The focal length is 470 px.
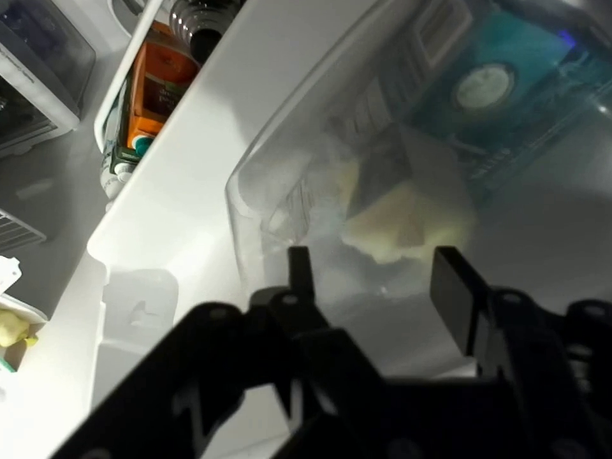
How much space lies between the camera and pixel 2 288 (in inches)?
26.49

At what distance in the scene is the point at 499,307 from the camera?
125mm

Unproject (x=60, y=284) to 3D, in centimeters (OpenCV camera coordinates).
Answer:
(-42.9, 9.5, 80.4)

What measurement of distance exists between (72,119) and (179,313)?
0.57 metres

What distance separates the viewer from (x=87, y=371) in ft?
2.28

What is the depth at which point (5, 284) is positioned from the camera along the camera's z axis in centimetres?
67.1

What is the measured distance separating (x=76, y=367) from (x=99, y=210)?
0.30m

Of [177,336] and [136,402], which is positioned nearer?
[136,402]

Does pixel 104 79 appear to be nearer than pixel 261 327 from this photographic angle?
No

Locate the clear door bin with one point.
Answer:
[289,185]

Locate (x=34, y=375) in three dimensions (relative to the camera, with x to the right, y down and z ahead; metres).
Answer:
(-0.427, 0.229, 0.723)

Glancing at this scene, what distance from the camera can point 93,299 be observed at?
0.76 meters

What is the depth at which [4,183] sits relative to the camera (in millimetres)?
1000

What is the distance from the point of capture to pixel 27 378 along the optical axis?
0.72 m

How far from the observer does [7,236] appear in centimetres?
87.3

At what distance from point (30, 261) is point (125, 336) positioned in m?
0.34

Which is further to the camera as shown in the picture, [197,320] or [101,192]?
[101,192]

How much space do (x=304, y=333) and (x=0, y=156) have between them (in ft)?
3.85
